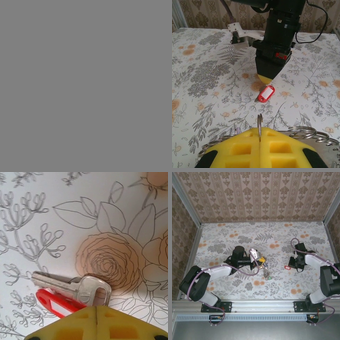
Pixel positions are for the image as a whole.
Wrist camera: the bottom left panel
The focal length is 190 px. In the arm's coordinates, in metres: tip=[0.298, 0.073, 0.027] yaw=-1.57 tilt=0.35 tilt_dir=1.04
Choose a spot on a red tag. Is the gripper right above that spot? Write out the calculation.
Red tag: pixel (53, 300)
Where the gripper would land: (104, 297)
Gap right in the image ≈ -0.031 m
Gap up in the image ≈ -0.004 m
Image right, in the arm's axes = (cos(yaw), sin(yaw)) = (cos(-1.57), sin(-1.57)) = (0.001, -1.000)
Image up, in the arm's axes = (-sin(yaw), cos(yaw)) = (1.000, 0.001)
Move = gap right × image right + gap up × image up = -0.031 × (0.001, -1.000) + (-0.004) × (1.000, 0.001) = (-0.004, 0.031) m
Goal = tip + move = (0.298, 0.073) + (-0.004, 0.031) = (0.294, 0.104) m
Distance to move = √((-0.004)² + 0.031²) = 0.031 m
Lined up (within 0.02 m)? 0.031 ≥ 0.02, so no
